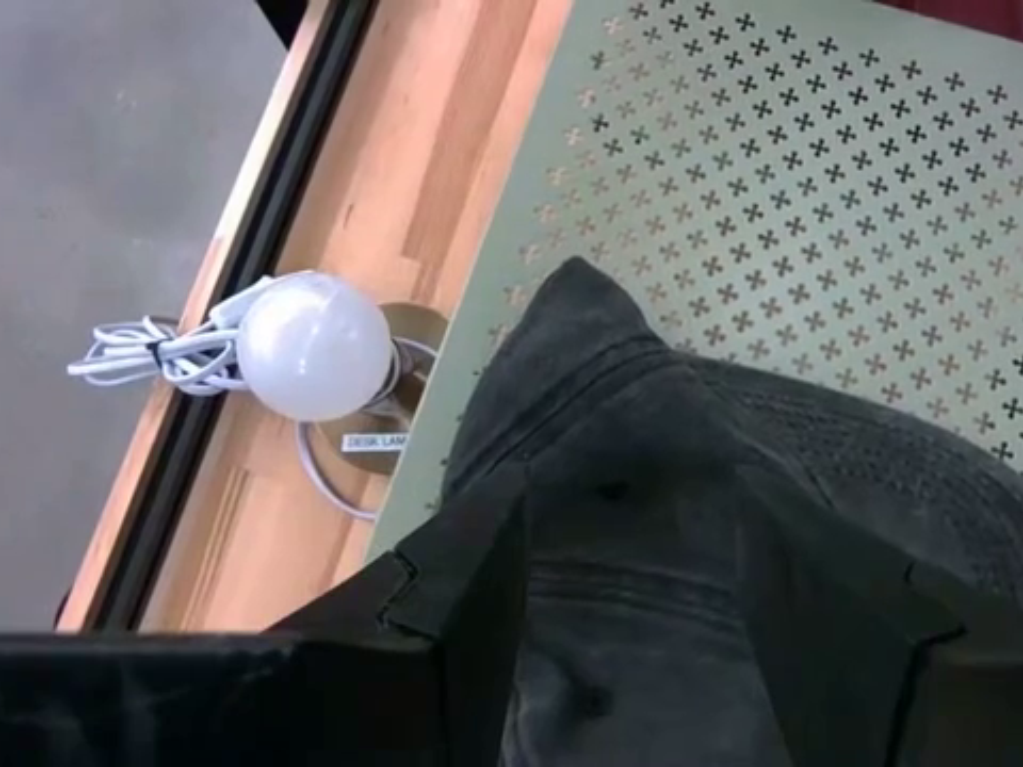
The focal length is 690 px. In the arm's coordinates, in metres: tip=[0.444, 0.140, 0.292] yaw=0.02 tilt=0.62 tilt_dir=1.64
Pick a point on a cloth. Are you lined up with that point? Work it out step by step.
Cloth: pixel (625, 576)
Spot straight below the gripper: (618, 539)
Offset right in the picture ~ 0.002 m
Offset up in the picture ~ -0.009 m
Picture right, in the arm's axes = (cos(yaw), sin(yaw)) = (cos(0.02), sin(0.02)) = (1.000, 0.020)
Picture up, in the arm's axes = (-sin(yaw), cos(yaw)) = (-0.020, 1.000)
Move = offset right * picture right + offset up * picture up = 0.002 * (1.000, 0.020) + (-0.009) * (-0.020, 1.000) = (0.002, -0.009) m
Goal = tip + move = (0.444, 0.140) + (0.002, -0.009) = (0.446, 0.131) m
Length of the move = sqrt(0.002**2 + (-0.009)**2) = 0.009 m
Lined up (within 0.02 m)? 0.009 < 0.02, so yes
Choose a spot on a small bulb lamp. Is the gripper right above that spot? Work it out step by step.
Small bulb lamp: pixel (314, 348)
Spot straight below the gripper: (618, 539)
Offset right in the picture ~ -0.110 m
Offset up in the picture ~ 0.074 m
Picture right, in the arm's axes = (cos(yaw), sin(yaw)) = (cos(0.02), sin(0.02)) = (1.000, 0.020)
Picture up, in the arm's axes = (-sin(yaw), cos(yaw)) = (-0.020, 1.000)
Move = offset right * picture right + offset up * picture up = -0.110 * (1.000, 0.020) + 0.074 * (-0.020, 1.000) = (-0.111, 0.072) m
Goal = tip + move = (0.444, 0.140) + (-0.111, 0.072) = (0.333, 0.212) m
Length of the move = sqrt((-0.111)**2 + 0.072**2) = 0.132 m
Lined up (within 0.02 m)? 0.132 >= 0.02, so no
